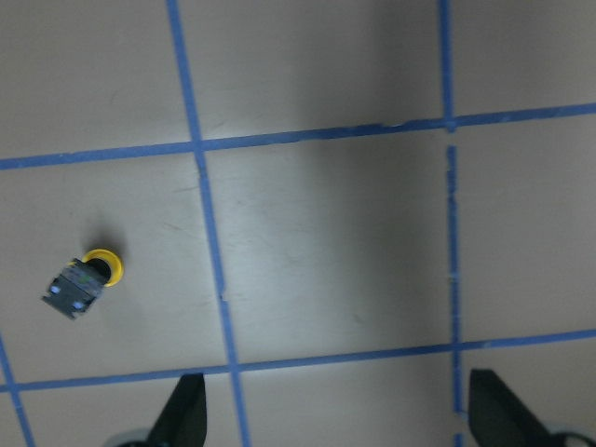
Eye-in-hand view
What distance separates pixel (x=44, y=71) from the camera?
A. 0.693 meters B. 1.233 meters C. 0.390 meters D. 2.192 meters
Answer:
C
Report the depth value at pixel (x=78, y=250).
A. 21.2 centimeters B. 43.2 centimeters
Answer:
B
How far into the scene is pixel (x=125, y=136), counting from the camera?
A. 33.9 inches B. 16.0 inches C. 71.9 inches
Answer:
B
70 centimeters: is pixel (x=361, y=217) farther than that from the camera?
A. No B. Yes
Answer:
A
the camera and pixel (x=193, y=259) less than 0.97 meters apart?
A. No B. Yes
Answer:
B
